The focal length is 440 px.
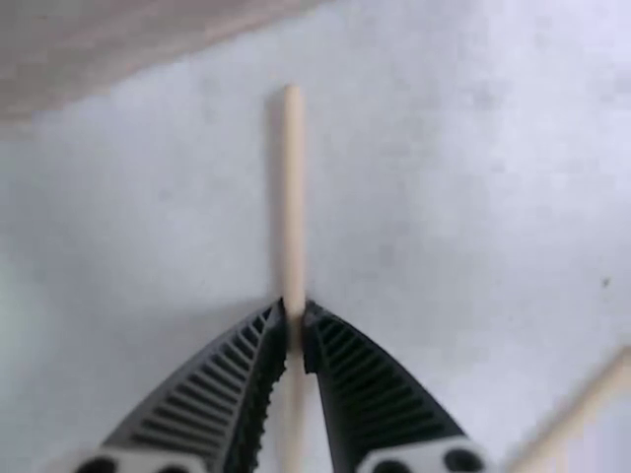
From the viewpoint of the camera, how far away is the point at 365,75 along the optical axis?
4.28 inches

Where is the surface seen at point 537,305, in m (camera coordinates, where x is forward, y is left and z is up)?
(0.120, -0.060, -0.018)

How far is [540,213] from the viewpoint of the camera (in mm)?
114

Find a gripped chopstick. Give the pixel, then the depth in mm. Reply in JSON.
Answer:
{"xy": [291, 197], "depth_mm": 118}

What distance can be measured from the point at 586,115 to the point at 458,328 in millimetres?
62

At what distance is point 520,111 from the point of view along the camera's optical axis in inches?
4.26

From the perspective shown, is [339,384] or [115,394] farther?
[115,394]

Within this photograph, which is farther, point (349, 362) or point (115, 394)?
point (115, 394)

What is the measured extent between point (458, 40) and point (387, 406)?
0.276ft

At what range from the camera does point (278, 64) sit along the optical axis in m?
0.110

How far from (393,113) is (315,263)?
0.145 feet

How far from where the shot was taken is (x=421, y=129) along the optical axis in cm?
11.1

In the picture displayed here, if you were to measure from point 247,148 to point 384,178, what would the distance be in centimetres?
3.6

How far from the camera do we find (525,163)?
111mm

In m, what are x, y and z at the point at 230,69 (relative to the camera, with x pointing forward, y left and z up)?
(0.111, 0.022, 0.042)

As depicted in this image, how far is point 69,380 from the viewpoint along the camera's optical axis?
0.457 feet

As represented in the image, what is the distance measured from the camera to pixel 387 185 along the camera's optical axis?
0.378 feet
